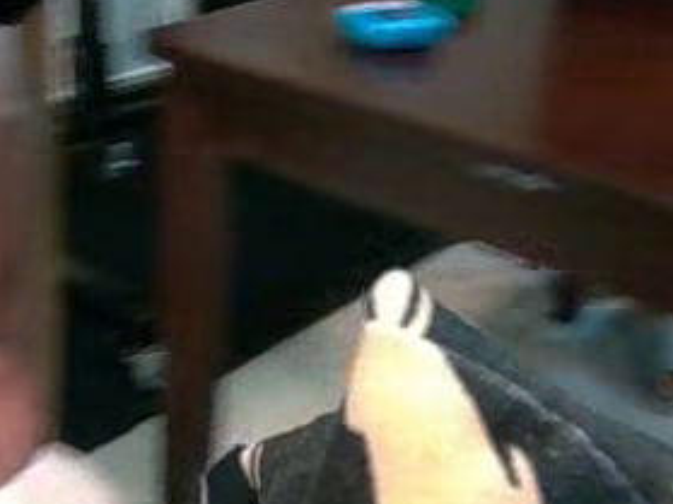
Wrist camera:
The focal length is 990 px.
**what depth is the spot at (461, 148) at
Round it. Spell it out.**
fifty-eight centimetres

**Depth of the spot at (184, 346) from the viewer? Round it. Spell it out.**
eighty-one centimetres

**What's the camera depth reading for the spot at (599, 237)? Round it. Spell it out.**
fifty-four centimetres

**In terms of distance from the camera, by what margin does the spot at (196, 440) exceed the spot at (191, 112)? Round it. Spell it out.**
fifteen centimetres

